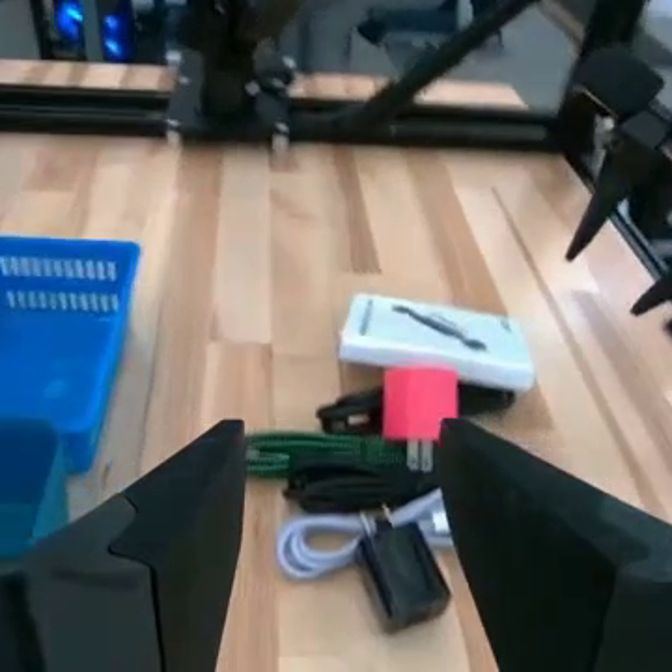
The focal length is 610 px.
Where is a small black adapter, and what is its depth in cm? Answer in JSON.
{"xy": [404, 577], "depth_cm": 27.3}
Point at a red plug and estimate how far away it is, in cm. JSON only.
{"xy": [420, 389], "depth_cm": 32.2}
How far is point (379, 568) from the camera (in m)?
0.277
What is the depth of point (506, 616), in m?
0.082
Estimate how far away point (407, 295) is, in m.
0.465
